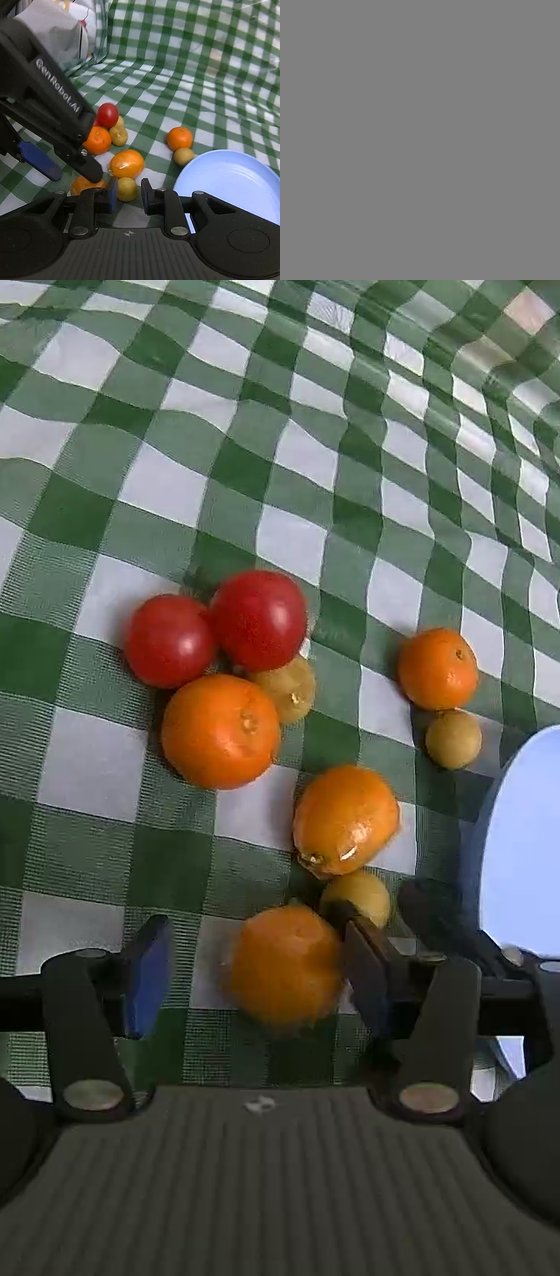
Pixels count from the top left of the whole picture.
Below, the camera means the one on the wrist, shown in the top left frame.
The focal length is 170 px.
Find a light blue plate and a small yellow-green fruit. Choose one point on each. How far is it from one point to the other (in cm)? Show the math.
Light blue plate: at (237, 185), depth ≈ 19.8 cm
Small yellow-green fruit: at (127, 189), depth ≈ 17.1 cm
Gap across the image ≈ 15.5 cm
Depth gap = 19.8 - 17.1 = 2.7 cm
Straight-line distance = sqrt(gap across the image^2 + depth gap^2) = sqrt(15.5^2 + 2.7^2) = 15.7 cm
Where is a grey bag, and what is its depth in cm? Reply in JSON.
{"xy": [56, 28], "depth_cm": 30.5}
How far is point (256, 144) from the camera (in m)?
0.265
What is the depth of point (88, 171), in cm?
13.7
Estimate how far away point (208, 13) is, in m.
0.328
